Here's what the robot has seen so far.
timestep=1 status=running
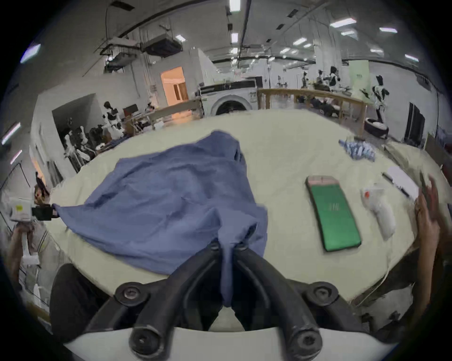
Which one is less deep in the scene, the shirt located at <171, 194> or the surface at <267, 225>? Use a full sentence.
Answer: Looking at the shirt located at <171, 194> and the surface at <267, 225>, what sits nearer the lens is the surface at <267, 225>.
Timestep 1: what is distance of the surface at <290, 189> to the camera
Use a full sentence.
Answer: From the lens, the surface at <290, 189> is about 10.0 inches away.
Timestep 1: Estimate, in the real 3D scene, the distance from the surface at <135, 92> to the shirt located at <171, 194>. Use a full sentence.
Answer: The distance from the surface at <135, 92> to the shirt located at <171, 194> is 269.4 inches.
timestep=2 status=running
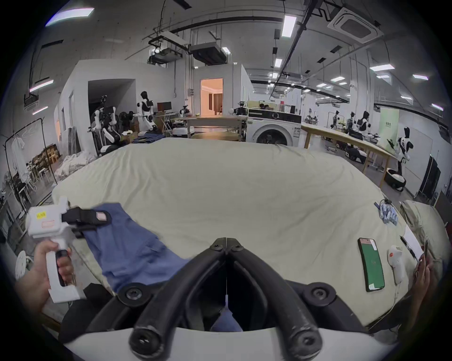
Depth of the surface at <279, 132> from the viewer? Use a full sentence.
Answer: Looking through the camera, the surface at <279, 132> is about 51.4 inches away.
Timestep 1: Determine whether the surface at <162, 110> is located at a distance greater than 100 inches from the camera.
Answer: No
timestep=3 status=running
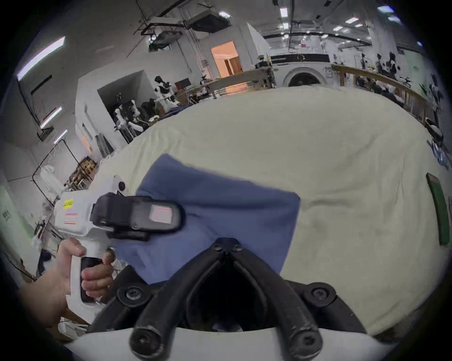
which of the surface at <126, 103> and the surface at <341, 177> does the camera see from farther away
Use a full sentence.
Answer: For the surface at <126, 103> versus the surface at <341, 177>, the deeper object is the surface at <126, 103>.
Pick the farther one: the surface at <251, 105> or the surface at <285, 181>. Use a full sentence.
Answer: Comparing how far the surface at <251, 105> and the surface at <285, 181> are from the camera, the farther is the surface at <251, 105>.
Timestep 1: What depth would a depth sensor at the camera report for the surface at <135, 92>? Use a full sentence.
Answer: The distance from the camera to the surface at <135, 92> is 166.0 inches.
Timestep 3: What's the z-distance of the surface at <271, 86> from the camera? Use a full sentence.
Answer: The z-distance from the camera to the surface at <271, 86> is 50.3 inches.
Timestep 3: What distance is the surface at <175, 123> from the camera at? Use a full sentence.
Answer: The camera's distance to the surface at <175, 123> comes out to 28.1 inches.
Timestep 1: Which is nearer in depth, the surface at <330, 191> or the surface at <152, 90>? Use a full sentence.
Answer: Between the surface at <330, 191> and the surface at <152, 90>, the one more in the foreground is the surface at <330, 191>.
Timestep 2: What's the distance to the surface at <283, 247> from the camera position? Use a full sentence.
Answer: The camera's distance to the surface at <283, 247> comes out to 9.8 inches.
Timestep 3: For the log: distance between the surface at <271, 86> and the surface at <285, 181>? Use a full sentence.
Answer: The 3D distance between the surface at <271, 86> and the surface at <285, 181> comes to 64.3 inches.
